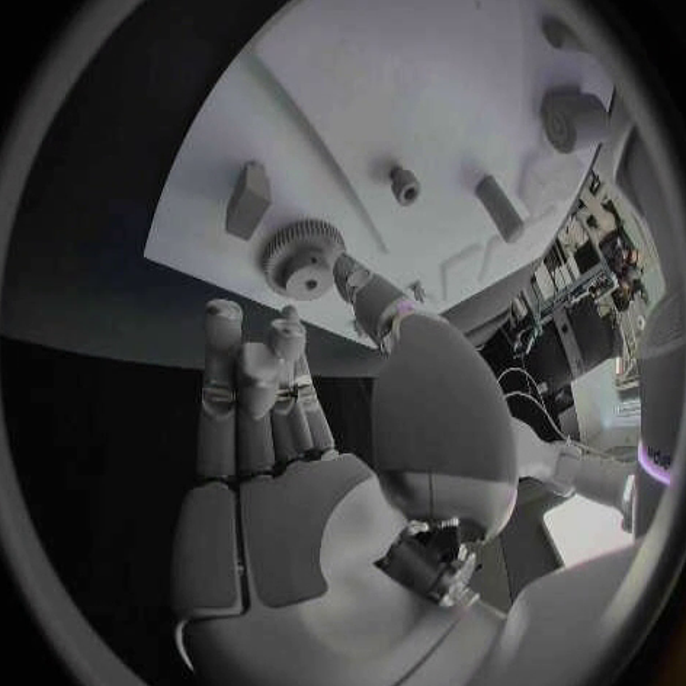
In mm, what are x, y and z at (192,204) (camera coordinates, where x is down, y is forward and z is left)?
(-57, 73, 76)

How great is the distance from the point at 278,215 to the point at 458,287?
26.0 cm

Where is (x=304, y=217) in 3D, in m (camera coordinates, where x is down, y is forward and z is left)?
(-0.060, 0.107, 0.023)

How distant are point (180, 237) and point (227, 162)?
0.047 meters

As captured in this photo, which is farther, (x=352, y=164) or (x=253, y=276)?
(x=253, y=276)

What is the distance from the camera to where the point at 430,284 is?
235mm

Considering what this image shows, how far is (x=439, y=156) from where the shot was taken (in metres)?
0.084

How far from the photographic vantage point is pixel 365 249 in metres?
0.148

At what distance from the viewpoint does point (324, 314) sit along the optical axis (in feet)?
0.729

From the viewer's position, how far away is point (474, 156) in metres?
0.084

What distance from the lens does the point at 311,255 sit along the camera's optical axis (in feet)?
0.379

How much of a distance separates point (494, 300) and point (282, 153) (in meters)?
0.548

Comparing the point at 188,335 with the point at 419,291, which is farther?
the point at 419,291

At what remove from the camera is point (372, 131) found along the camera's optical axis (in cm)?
6.9

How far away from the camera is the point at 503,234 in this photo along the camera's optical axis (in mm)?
87

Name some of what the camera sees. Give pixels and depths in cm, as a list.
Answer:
- block (244,198): 6.3 cm
- grey gear (297,256): 11.5 cm

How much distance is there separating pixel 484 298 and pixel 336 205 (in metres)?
0.427

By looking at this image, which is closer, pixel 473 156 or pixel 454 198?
pixel 473 156
